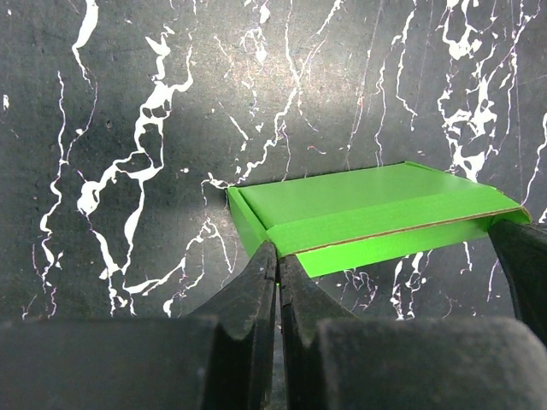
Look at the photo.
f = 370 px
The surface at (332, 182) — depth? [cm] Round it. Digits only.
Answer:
22
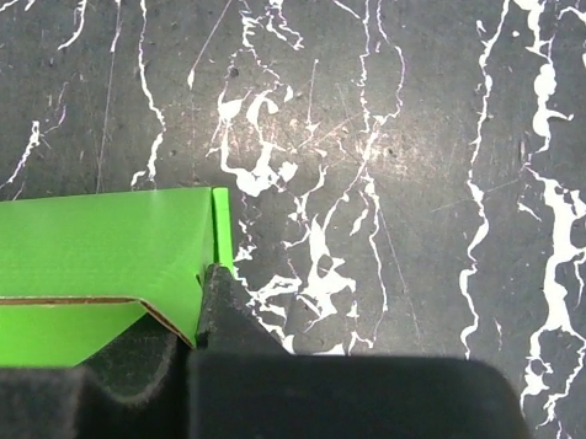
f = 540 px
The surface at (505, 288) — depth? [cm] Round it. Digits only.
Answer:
23
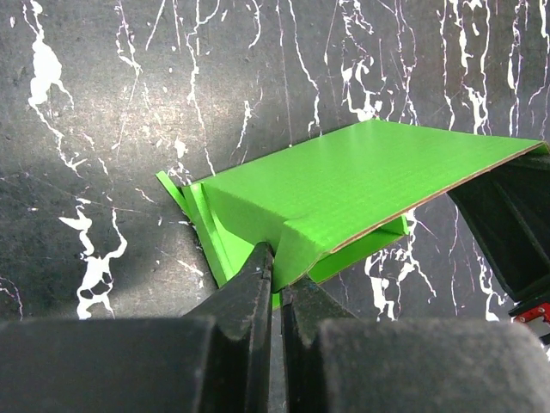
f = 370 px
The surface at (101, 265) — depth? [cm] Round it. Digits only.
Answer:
19
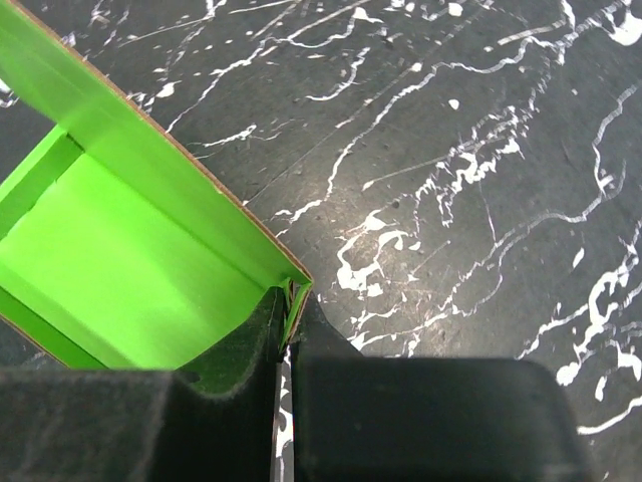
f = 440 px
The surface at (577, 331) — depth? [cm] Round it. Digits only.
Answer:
23
